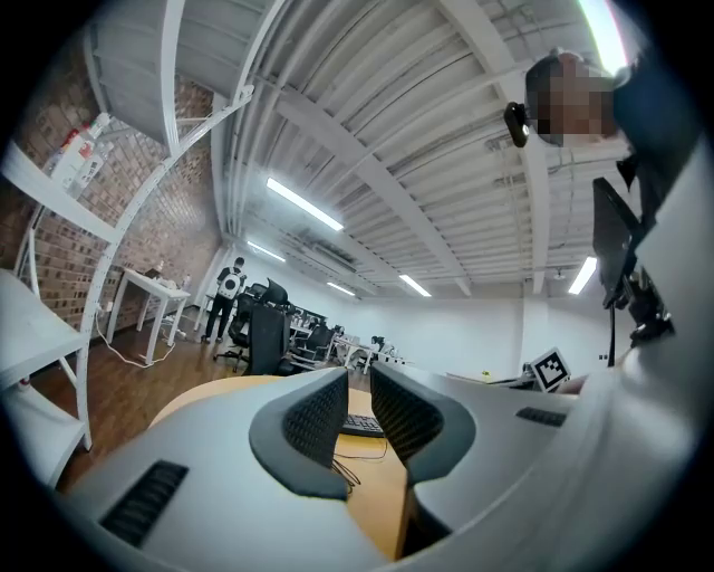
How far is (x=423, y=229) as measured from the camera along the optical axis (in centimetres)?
231.3

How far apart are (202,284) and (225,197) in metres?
2.495

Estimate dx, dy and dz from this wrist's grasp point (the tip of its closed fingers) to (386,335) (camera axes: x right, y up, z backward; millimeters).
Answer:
(792, -1367, -4548)

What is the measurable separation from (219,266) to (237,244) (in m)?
0.786

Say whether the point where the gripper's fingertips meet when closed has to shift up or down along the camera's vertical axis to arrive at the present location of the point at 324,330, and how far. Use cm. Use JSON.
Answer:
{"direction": "down", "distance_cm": 72.3}

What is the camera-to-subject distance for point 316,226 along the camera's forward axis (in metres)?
2.999

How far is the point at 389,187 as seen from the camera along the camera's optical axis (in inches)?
72.26

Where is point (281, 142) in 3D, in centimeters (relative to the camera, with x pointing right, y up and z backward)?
(-96.8, 181.2, -163.2)

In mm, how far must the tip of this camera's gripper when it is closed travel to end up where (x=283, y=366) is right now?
1535

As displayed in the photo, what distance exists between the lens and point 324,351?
8.759 feet

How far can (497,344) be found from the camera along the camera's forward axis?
285.3 centimetres

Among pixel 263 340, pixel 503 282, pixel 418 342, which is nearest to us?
pixel 263 340

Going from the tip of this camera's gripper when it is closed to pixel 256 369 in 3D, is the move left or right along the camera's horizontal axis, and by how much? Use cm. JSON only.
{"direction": "left", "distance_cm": 66.7}

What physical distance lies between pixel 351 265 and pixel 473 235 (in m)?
2.909

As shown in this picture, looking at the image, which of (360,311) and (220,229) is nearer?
(220,229)

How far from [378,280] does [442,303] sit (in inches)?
72.01

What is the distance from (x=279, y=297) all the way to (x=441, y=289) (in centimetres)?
396.6

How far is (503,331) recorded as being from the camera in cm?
284.6

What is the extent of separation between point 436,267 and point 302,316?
3.465 m

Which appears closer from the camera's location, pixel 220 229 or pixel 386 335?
pixel 220 229

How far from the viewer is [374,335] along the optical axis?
4784 millimetres

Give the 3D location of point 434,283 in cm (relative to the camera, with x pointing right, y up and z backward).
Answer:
(198.3, 7.3, -417.2)

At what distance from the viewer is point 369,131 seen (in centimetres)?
135.4

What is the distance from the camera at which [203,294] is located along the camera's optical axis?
3.442 m

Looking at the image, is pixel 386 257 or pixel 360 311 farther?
pixel 360 311

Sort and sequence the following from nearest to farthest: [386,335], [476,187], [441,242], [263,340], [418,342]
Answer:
[263,340] < [476,187] < [441,242] < [418,342] < [386,335]

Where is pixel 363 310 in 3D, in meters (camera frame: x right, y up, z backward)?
(0.141, -0.734, -5.084)
